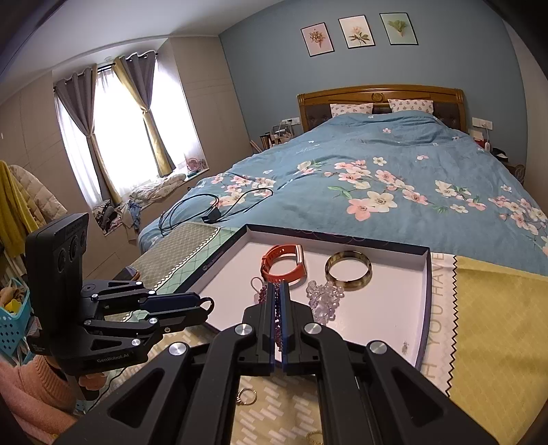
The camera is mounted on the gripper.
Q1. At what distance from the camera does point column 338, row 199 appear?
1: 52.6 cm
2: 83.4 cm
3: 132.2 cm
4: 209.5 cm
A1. 1: 52.6 cm

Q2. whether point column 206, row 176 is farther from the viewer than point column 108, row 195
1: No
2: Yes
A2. 2: Yes

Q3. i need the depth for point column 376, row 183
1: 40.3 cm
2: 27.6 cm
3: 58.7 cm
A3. 3: 58.7 cm

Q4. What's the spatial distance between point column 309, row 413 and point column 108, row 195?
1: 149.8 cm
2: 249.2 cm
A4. 2: 249.2 cm

